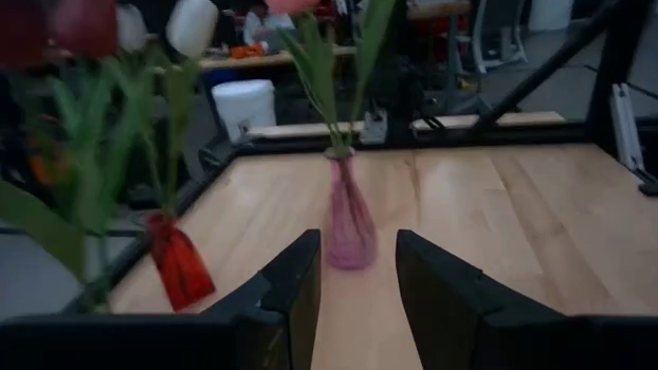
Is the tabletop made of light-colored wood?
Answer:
Yes, it looks like light wood.
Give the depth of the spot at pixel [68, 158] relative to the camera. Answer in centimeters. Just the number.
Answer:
17
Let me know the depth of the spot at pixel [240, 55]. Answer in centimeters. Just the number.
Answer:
283
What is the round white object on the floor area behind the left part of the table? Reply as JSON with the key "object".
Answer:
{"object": "bucket"}
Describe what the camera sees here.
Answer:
A dark two-fingered gripper reaches over a light wooden tabletop where flowers stand in small colored vases. Blurry flowers and leaves fill the left side. Behind the table is a dim workspace with a bucket, a chair and other benches.
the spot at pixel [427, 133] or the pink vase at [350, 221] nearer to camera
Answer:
pink vase at [350, 221]
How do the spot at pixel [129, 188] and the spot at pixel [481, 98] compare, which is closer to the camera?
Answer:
spot at pixel [129, 188]
